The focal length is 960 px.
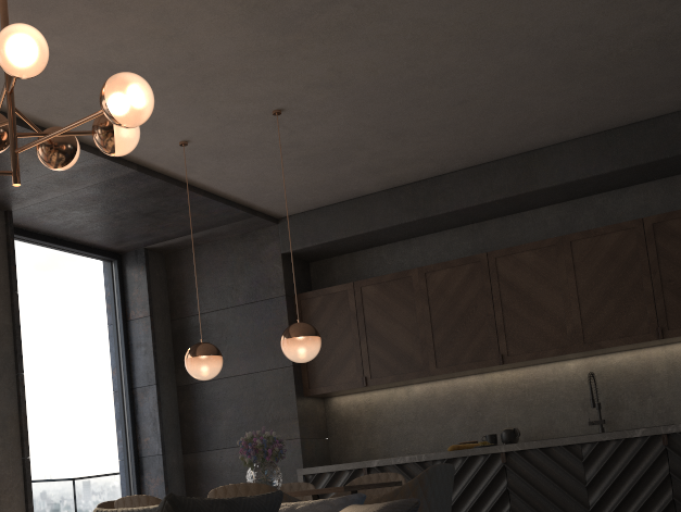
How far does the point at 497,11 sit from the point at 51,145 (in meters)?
2.35

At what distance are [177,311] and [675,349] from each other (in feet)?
13.5

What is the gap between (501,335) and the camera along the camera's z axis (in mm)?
7244

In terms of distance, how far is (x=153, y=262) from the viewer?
333 inches

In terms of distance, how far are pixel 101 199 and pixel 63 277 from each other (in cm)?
110

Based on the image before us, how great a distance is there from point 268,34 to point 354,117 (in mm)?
1312

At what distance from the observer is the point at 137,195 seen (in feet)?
22.9

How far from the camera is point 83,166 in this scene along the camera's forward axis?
6.32 metres

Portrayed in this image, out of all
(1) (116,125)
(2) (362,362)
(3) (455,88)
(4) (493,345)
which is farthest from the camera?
(2) (362,362)

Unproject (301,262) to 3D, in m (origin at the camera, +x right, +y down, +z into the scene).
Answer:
(-0.34, 0.06, 8.38)

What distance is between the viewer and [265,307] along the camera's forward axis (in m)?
8.07

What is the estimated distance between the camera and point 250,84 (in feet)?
18.2

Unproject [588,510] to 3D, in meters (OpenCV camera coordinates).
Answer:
(1.70, 1.73, 6.50)

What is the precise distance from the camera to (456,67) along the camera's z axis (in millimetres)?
5703

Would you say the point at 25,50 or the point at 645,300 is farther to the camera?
the point at 645,300

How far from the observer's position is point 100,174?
256 inches

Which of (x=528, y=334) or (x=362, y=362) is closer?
(x=528, y=334)

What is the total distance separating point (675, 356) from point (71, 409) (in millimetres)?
4597

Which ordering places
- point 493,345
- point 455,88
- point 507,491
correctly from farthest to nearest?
point 493,345, point 507,491, point 455,88

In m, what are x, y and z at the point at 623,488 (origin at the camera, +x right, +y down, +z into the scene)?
(1.92, 1.57, 6.45)

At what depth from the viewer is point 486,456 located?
691cm

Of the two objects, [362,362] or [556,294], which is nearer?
[556,294]

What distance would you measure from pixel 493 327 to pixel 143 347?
2985 millimetres
